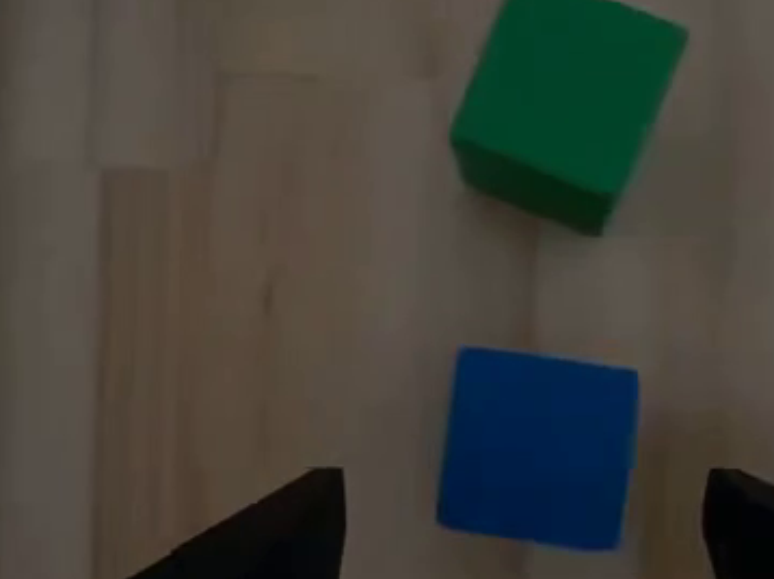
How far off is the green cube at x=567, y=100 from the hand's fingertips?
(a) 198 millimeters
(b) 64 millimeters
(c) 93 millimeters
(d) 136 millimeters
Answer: b
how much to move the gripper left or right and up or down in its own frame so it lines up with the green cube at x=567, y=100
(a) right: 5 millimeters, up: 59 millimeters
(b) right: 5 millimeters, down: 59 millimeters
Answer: a
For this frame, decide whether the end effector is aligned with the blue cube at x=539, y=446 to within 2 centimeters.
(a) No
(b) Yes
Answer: b
